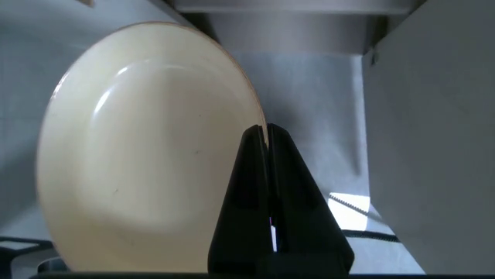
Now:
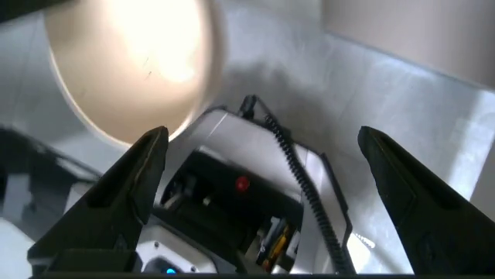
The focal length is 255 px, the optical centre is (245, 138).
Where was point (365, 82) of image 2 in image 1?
[273, 76]
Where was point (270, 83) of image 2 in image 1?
hidden
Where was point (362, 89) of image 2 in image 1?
[272, 82]
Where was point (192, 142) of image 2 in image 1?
hidden
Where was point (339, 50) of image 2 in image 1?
[246, 58]
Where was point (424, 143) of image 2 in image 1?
[330, 106]
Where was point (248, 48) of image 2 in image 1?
hidden
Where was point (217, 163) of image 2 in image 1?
hidden
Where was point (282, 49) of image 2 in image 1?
hidden
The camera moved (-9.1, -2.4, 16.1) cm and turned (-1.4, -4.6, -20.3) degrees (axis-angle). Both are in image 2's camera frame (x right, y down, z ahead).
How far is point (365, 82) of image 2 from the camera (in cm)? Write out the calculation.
Same point in image 1: (273, 76)
Lens distortion: small
With the camera's turn undone = (273, 76) rotated by (1.4, 4.6, 20.3) degrees = (315, 86)
Parallax in x = 315 − 365 = -50 px
Pixels from centre = 315 − 245 = 70 px
Depth = (focal length × move right − pixels from centre × move ahead) / parallax = (255 × (-9.1) − 70 × 16.1) / (-50) = (-2320.5 − 1127) / (-50) = -3447.5 / (-50) = 69.0 cm
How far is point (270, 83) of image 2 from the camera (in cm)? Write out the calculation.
Same point in image 1: hidden, so can't triangulate
Depth ≈ 75.3 cm
